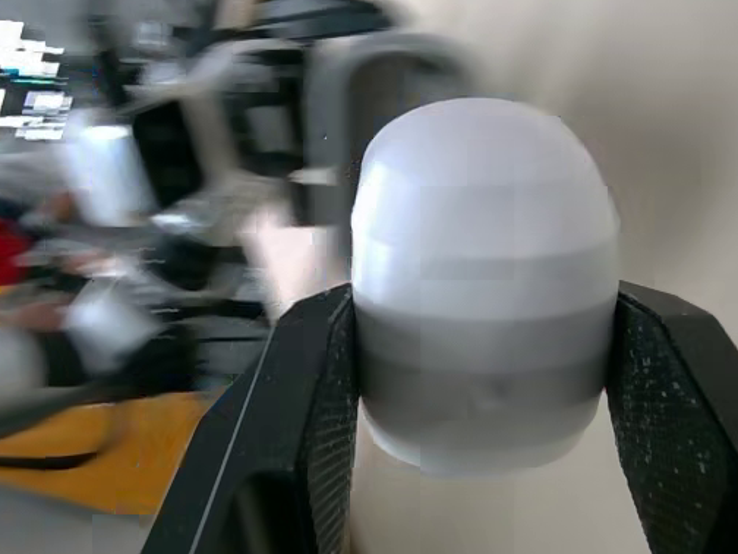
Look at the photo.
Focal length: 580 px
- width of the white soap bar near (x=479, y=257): 4.0 cm
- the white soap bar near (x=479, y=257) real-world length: 6.0 cm
